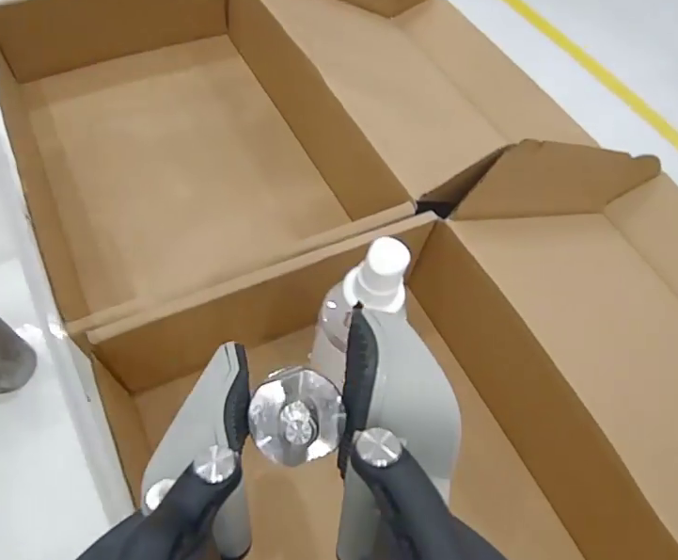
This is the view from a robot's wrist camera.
From where the picture was taken, the small white spray bottle seen at [383, 266] is about 169 millimetres away.
The spot at [65, 245] has a depth from the camera of 311 millimetres.
From the lens, the spot at [48, 360] is about 272 millimetres away.
Of the spot at [91, 401] and the spot at [481, 251], the one with the larger depth is the spot at [481, 251].
Of the two, the spot at [288, 75] and the spot at [614, 123], the one nearest the camera is the spot at [288, 75].
The camera sees the spot at [192, 74] at a depth of 439 millimetres.
